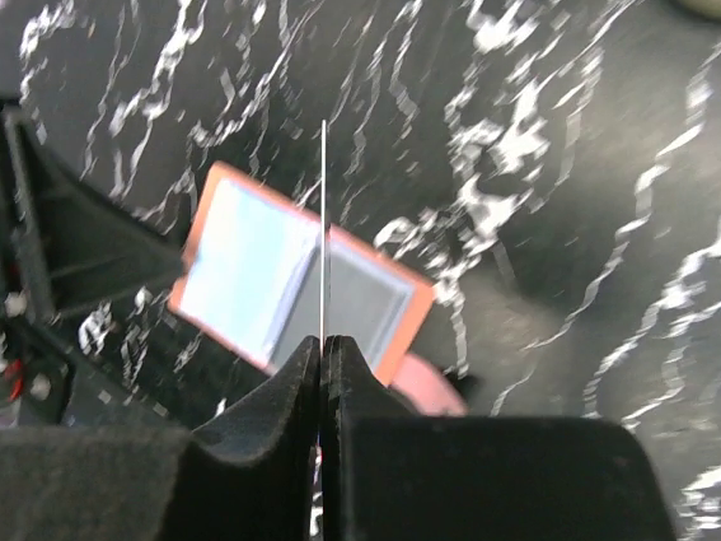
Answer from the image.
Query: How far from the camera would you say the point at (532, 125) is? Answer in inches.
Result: Depth: 9.3 in.
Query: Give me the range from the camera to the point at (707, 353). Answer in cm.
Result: I'd estimate 21.9 cm.
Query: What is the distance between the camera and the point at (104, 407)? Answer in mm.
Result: Close to 405 mm.
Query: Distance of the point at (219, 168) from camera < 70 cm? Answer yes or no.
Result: Yes.
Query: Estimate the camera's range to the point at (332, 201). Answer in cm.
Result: About 28.4 cm.
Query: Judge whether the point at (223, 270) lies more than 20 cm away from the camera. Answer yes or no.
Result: Yes.
